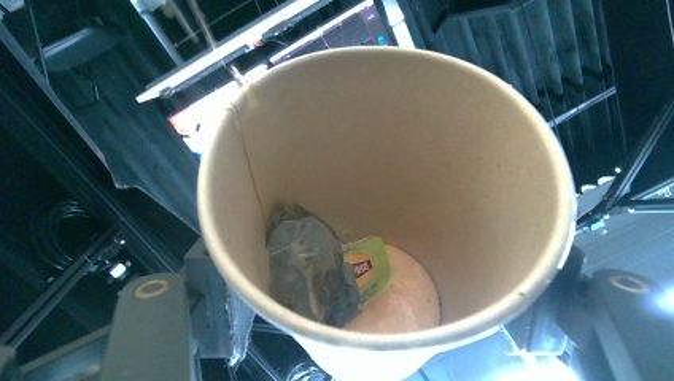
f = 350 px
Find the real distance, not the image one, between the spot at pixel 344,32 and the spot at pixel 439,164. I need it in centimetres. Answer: 185.4 cm
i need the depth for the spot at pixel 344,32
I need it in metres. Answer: 1.777 m
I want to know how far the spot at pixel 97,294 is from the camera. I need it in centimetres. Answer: 103.9 cm
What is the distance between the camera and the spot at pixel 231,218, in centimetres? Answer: 7.9 cm
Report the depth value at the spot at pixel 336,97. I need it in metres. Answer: 0.096 m
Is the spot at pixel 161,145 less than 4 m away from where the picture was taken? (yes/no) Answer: yes
